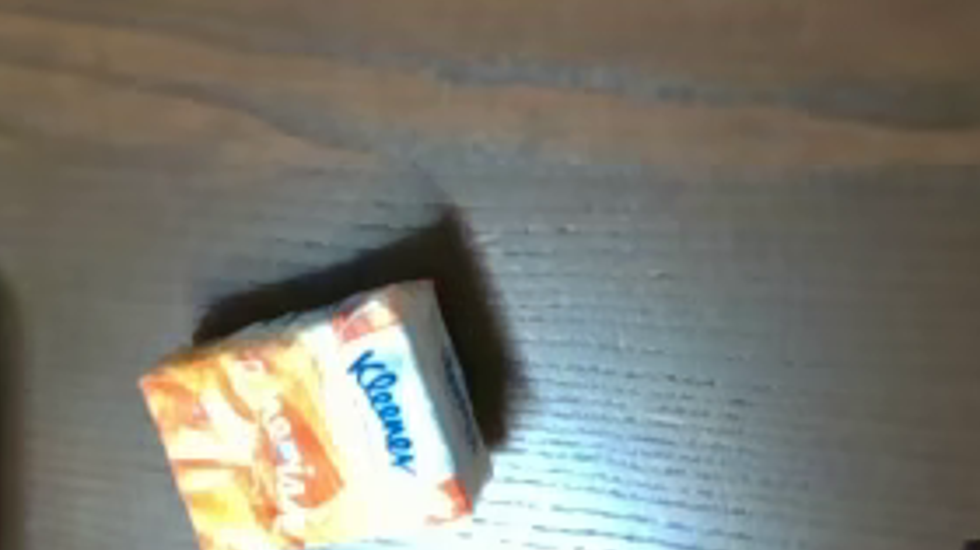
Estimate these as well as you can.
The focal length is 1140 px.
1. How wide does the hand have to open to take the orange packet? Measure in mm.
about 52 mm
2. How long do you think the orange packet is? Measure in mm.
about 74 mm
